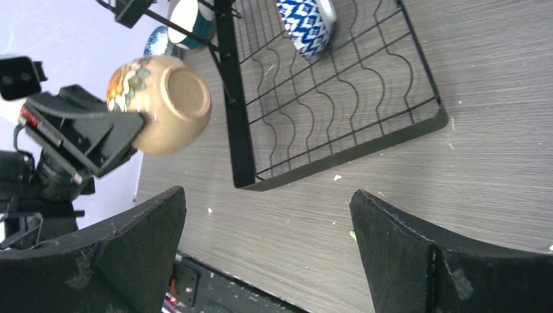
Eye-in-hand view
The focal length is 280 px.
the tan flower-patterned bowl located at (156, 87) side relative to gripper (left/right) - Left.
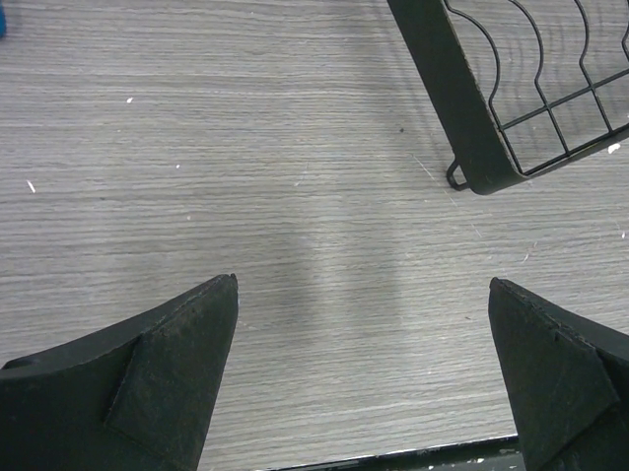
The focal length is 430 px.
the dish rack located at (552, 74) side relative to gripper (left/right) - Right.
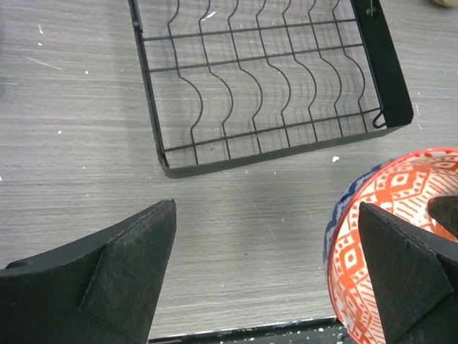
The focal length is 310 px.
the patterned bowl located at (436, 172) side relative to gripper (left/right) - Right.
